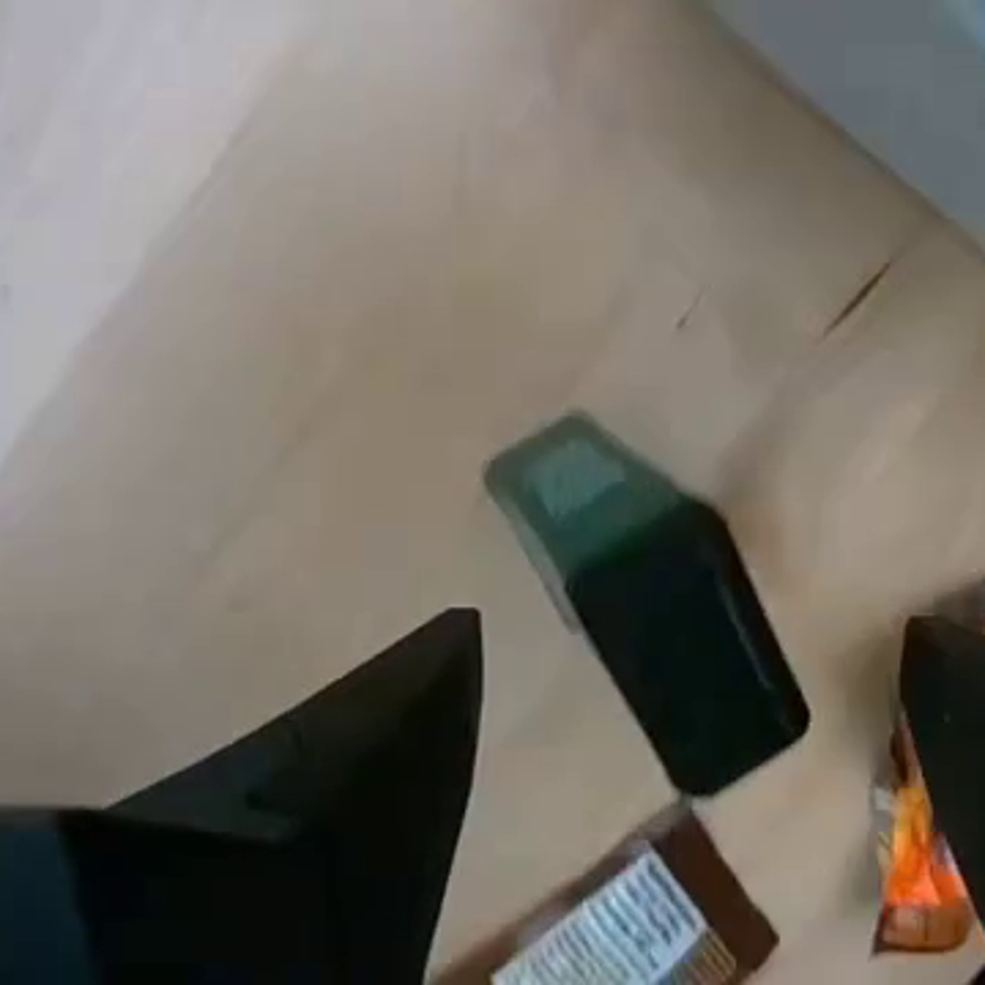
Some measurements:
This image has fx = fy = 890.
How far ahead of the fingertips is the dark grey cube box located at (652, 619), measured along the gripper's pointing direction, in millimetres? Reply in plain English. Roughly 43 millimeters.
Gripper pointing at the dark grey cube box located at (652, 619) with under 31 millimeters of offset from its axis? yes
